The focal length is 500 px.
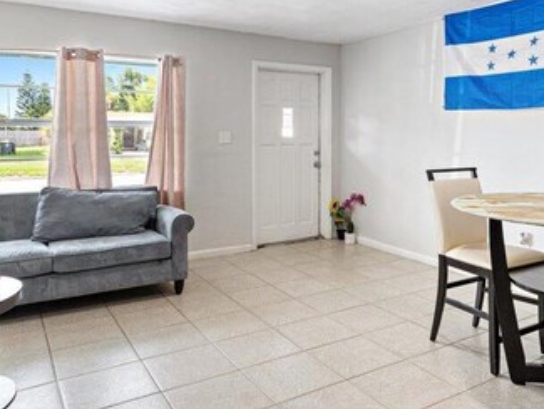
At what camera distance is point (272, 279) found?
455 cm

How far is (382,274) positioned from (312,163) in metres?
1.88

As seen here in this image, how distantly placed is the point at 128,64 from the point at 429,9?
112 inches

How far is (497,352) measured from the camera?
2.67 meters

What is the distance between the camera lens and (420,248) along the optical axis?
4995mm

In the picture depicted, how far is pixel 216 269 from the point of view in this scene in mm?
4921

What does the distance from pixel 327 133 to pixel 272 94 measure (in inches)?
32.5

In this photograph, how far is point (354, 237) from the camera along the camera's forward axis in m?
5.85

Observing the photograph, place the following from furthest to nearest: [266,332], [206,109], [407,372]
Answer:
[206,109], [266,332], [407,372]

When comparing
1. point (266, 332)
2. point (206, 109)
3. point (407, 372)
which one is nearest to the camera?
point (407, 372)

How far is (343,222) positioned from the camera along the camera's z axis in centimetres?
588

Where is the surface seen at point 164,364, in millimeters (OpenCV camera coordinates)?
(-581, 876, 2990)

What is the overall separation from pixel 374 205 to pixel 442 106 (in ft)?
4.85

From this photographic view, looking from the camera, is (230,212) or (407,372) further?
(230,212)

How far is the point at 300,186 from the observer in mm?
5970

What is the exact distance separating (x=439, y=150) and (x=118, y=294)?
3.08 meters

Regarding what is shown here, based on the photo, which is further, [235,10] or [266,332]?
[235,10]

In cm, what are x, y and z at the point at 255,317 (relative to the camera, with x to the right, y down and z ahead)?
(-10, 78, 365)

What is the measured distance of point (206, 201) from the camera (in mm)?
5270

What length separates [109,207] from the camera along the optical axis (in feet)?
13.9

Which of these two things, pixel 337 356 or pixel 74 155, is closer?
pixel 337 356

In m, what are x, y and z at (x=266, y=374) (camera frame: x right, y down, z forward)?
(-0.01, 0.90, 2.81)

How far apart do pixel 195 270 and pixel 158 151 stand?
1170 millimetres
